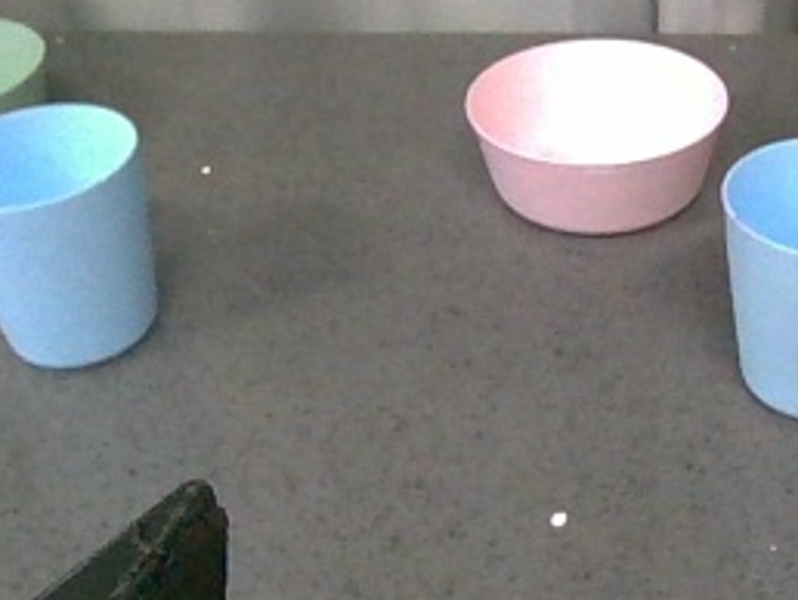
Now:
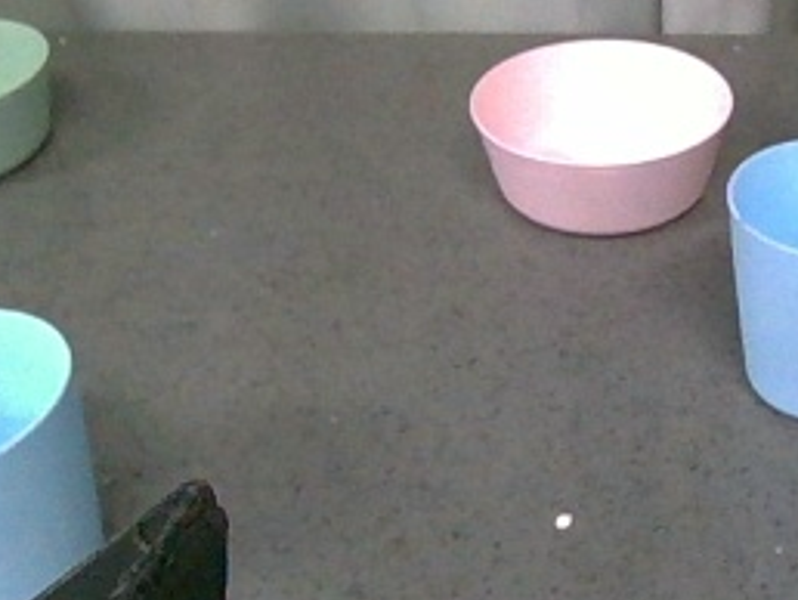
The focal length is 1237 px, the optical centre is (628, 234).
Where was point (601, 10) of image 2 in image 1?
[597, 10]
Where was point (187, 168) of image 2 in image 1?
[183, 167]
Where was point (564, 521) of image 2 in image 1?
[560, 519]
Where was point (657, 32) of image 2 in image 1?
[652, 31]
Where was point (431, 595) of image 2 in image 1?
[427, 593]
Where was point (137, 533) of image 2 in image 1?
on the gripper
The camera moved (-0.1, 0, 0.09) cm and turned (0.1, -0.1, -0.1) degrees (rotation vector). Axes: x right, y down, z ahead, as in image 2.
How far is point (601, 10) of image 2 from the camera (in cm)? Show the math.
In image 1: (597, 10)
Lens distortion: small
With the camera's turn undone = (597, 10) rotated by (-0.1, 0.1, 0.1) degrees = (600, 12)
Disparity in y = 12 - 10 = 2 px, too small to triangulate
Depth by eye: about 72.7 cm
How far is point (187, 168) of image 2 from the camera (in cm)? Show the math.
In image 1: (183, 167)
Lens distortion: small
With the camera's turn undone = (183, 167) rotated by (-0.1, 0.1, 0.1) degrees = (186, 168)
Disparity in x = 186 - 187 = -1 px, too small to triangulate
Depth by eye: about 60.2 cm
